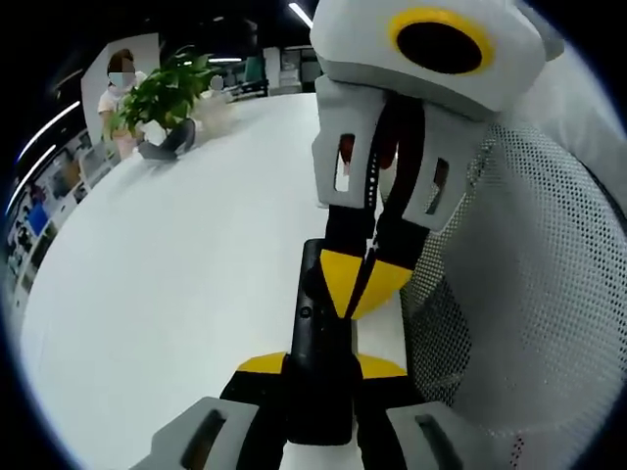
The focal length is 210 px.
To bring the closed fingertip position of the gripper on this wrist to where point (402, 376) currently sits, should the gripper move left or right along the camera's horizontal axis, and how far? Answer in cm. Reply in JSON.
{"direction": "right", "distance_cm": 3.8}

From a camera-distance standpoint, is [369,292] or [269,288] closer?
[369,292]

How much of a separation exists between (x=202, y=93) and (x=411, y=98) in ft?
1.79

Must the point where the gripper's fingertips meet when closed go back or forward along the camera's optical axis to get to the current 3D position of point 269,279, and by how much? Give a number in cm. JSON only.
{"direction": "forward", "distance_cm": 5.0}

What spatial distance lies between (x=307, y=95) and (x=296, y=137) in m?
0.88

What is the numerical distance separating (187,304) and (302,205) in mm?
165

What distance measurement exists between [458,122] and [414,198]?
0.05 metres

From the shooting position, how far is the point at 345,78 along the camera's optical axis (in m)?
0.07

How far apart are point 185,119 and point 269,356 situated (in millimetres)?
591

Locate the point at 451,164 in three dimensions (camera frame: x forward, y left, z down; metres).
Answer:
(0.081, -0.062, -0.042)

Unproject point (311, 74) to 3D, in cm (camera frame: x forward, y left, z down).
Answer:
(414.0, 36.5, -481.3)

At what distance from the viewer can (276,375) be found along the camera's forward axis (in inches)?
3.06

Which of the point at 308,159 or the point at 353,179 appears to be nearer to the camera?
the point at 353,179

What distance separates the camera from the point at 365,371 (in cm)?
8.5

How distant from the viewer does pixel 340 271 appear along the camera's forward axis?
114 millimetres

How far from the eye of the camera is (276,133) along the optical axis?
1.429 ft

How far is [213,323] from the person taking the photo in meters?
0.14

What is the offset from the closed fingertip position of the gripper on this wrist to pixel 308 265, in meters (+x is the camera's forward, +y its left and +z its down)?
(0.044, 0.011, -0.038)

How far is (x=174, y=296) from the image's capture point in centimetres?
15.8

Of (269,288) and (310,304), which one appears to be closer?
(310,304)

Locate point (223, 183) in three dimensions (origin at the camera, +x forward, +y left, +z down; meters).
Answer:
(0.282, 0.155, -0.104)

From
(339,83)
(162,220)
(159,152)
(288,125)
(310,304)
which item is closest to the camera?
(339,83)

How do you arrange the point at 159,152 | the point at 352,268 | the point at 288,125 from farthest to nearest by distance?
the point at 288,125 > the point at 159,152 > the point at 352,268

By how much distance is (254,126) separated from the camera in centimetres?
50.2

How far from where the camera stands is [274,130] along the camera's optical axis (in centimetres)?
45.4

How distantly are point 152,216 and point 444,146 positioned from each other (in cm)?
36.5

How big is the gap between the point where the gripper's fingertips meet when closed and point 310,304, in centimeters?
2.1
